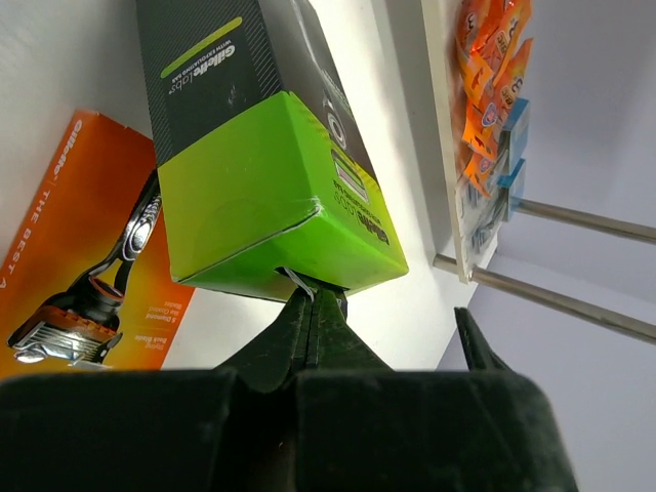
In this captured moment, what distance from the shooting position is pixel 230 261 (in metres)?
0.113

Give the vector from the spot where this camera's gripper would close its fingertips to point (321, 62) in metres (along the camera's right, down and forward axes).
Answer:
(0.002, -0.099, 0.024)

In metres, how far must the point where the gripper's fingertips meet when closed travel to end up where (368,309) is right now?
0.388

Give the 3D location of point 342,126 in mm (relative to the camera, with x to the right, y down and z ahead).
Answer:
(5, -51, 164)

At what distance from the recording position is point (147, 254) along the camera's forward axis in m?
0.224

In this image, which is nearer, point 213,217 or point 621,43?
point 213,217

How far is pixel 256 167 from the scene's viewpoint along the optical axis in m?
0.114

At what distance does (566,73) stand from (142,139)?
0.604 metres

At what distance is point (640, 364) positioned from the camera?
818 millimetres

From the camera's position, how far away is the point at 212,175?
120 millimetres

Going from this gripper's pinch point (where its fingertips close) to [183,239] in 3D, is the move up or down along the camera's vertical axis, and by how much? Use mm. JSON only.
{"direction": "up", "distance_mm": 20}

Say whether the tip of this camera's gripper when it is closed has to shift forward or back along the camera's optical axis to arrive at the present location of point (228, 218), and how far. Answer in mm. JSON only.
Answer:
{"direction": "back", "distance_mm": 36}

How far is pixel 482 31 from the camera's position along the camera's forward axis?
322 millimetres

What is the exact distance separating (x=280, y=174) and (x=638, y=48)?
23.99 inches

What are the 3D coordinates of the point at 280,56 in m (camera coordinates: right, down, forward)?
(-0.016, -0.062, 0.126)

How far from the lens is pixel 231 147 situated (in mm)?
119

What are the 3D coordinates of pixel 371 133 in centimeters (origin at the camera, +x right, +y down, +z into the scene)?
(4.2, -12.1, 41.1)

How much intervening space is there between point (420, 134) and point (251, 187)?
42.5 centimetres

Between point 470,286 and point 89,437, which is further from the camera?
point 470,286

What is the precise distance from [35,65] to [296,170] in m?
0.155

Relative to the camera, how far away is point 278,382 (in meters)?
0.066

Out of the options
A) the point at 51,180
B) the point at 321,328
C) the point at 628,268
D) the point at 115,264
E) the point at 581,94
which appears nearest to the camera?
the point at 321,328

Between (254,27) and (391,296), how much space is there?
1.583ft

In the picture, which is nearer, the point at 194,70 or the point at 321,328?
the point at 321,328

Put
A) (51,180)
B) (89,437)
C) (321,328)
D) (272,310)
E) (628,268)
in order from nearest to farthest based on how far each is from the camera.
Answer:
(89,437), (321,328), (51,180), (272,310), (628,268)

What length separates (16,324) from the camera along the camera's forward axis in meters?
0.185

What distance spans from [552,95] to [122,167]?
2.094ft
